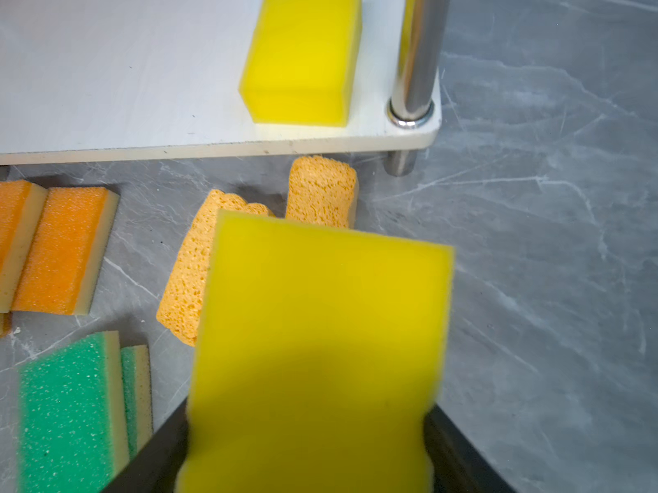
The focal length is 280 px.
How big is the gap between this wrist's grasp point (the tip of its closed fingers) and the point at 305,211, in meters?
0.142

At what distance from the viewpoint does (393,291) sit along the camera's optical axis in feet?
0.263

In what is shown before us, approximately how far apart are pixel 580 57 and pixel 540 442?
0.297 metres

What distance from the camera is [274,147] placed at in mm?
201

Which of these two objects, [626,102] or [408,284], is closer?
[408,284]

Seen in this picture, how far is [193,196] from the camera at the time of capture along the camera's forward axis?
26.7 centimetres

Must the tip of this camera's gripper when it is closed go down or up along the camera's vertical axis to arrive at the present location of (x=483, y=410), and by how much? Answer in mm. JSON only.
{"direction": "down", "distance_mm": 56}

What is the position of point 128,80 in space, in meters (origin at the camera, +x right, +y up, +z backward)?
(-0.177, 0.137, -0.229)

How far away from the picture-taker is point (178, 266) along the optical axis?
0.215 metres

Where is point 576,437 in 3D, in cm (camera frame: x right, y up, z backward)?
(15.6, -11.3, -18.9)

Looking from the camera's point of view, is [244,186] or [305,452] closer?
[305,452]

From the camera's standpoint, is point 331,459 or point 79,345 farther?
point 79,345

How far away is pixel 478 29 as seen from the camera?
10.89 inches

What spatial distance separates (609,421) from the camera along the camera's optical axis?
19.0cm

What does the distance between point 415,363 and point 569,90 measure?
29.5 centimetres

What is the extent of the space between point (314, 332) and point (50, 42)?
1.295ft

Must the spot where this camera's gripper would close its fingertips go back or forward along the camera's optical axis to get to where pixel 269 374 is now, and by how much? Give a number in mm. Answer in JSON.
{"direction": "back", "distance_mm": 19}

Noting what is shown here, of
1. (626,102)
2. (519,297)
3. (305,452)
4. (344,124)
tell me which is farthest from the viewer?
(626,102)

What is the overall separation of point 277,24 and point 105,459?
11.69 inches

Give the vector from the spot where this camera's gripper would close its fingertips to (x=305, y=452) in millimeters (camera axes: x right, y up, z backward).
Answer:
(0, -5, 19)

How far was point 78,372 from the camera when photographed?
0.633 ft

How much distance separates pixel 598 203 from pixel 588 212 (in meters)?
0.010

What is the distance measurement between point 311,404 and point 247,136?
0.178m

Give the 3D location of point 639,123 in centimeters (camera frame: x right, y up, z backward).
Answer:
(24.8, 9.4, -23.6)

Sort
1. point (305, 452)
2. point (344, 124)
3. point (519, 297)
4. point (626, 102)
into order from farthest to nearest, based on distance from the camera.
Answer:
point (626, 102) → point (519, 297) → point (344, 124) → point (305, 452)

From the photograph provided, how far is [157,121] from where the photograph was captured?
0.213m

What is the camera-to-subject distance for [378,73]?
198mm
